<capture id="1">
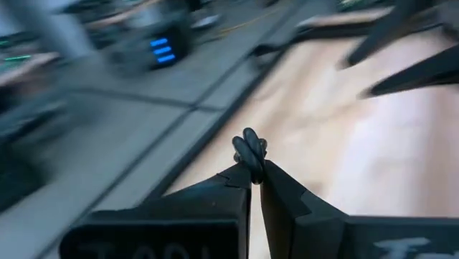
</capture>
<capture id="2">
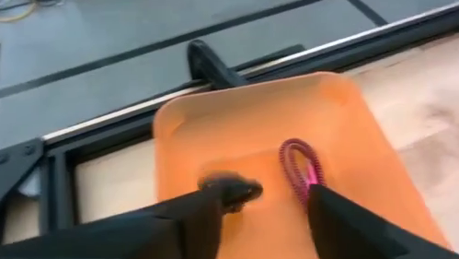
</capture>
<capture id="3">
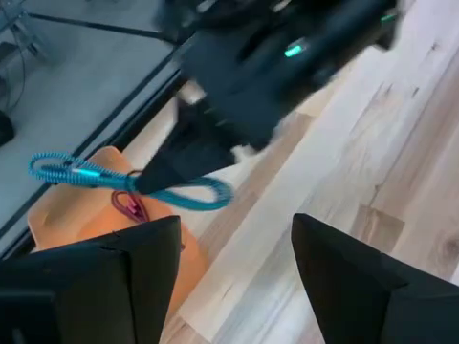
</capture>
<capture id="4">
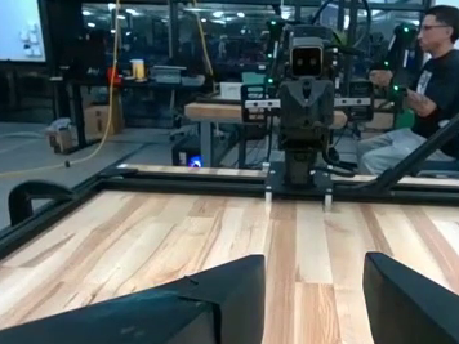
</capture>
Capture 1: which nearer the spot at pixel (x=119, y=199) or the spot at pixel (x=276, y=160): the spot at pixel (x=276, y=160)
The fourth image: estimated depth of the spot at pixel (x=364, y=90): 62 cm
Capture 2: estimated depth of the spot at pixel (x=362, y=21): 178 cm
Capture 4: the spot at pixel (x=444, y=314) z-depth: 6 cm
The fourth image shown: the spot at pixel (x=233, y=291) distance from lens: 8 cm
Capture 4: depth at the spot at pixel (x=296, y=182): 76 cm
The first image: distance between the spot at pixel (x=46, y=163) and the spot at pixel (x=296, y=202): 302 cm
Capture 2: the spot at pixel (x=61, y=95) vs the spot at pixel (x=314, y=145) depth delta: 141 cm
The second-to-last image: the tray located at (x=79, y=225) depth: 39 cm
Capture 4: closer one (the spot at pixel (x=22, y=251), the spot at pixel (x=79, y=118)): the spot at pixel (x=22, y=251)
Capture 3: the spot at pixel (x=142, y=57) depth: 232 cm
